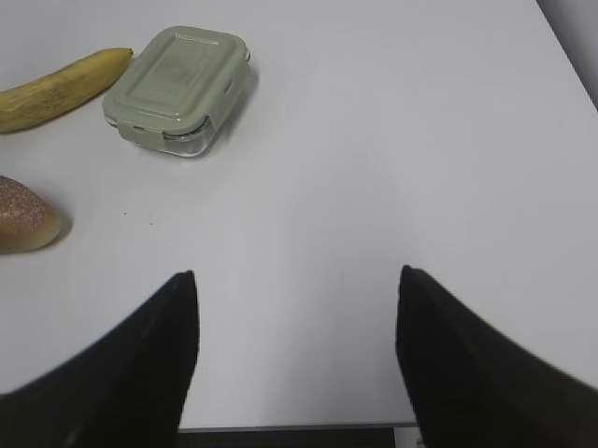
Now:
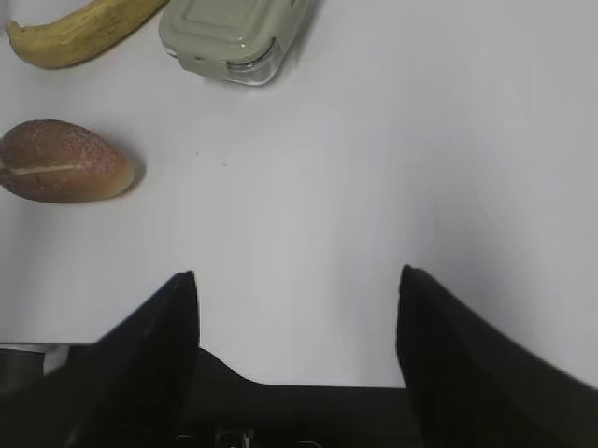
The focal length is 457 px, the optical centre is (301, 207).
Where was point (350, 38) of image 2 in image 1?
[274, 125]
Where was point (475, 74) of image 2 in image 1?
[374, 159]
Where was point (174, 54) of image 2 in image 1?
[114, 124]
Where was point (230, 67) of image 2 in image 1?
[165, 137]
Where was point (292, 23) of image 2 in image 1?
[224, 107]
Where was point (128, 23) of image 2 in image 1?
[74, 99]
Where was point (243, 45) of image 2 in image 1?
[179, 119]
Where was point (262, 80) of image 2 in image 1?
[194, 152]
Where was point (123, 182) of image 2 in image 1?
[49, 234]
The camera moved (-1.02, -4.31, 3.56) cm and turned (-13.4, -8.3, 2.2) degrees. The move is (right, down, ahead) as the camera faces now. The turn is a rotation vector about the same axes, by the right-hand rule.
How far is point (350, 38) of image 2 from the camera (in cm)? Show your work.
In image 1: (274, 125)
Lens distortion: small
Corrected for the turn = (274, 125) rotated by (13.4, 8.3, -2.2) degrees = (336, 7)
Disparity in y = 7 - 38 = -31 px
Pixels from centre = 7 - 207 = -200 px
Depth = (focal length * move down - pixels from centre * move ahead) / disparity = (457 * (-4.31) - (-200) * 3.56) / (-31) = (-1969.67 - (-712)) / (-31) = -1257.67 / (-31) = 40.6 cm
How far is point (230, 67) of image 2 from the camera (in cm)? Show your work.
In image 1: (165, 137)
Lens distortion: small
Corrected for the turn = (165, 137) rotated by (13.4, 8.3, -2.2) degrees = (224, 30)
Disparity in y = 30 - 67 = -37 px
Pixels from centre = 30 - 207 = -177 px
Depth = (focal length * move down - pixels from centre * move ahead) / disparity = (457 * (-4.31) - (-177) * 3.56) / (-37) = (-1969.67 - (-630.12)) / (-37) = -1339.55 / (-37) = 36.2 cm
